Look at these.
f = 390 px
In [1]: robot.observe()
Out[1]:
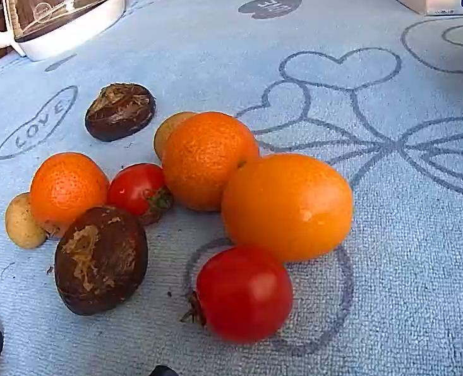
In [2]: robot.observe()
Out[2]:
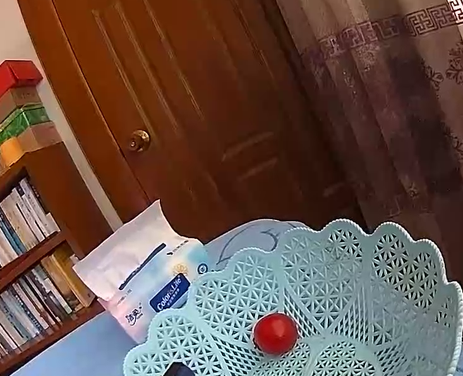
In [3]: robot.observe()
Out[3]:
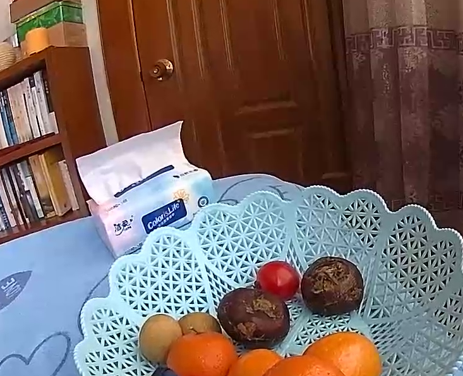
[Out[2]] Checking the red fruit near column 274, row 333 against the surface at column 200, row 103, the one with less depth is the red fruit near column 274, row 333.
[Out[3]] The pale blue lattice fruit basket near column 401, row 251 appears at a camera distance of 222 millimeters.
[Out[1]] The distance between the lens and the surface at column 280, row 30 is 295 millimeters.
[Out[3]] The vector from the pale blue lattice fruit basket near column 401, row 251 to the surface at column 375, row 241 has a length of 22 millimeters.
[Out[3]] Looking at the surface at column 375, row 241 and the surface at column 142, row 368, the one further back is the surface at column 375, row 241.
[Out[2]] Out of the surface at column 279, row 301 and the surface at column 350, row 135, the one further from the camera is the surface at column 350, row 135.
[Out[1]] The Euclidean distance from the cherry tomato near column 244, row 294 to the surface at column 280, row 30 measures 249 millimeters.
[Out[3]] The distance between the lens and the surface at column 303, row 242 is 275 millimeters.
